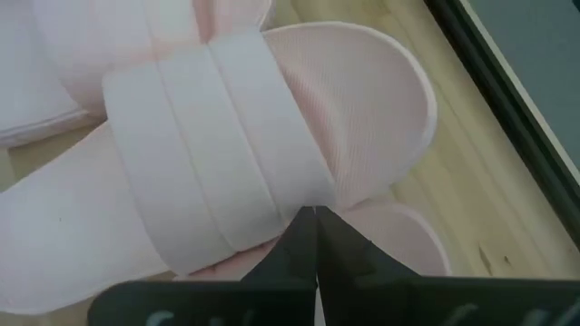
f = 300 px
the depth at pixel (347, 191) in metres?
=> 0.129 m
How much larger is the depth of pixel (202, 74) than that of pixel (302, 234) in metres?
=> 0.045 m
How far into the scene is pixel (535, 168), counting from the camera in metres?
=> 0.289 m
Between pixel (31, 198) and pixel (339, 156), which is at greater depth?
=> Pixel (31, 198)
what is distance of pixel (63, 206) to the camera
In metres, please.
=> 0.153 m
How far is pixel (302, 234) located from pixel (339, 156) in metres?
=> 0.060 m
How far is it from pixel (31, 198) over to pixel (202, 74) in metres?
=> 0.117 m
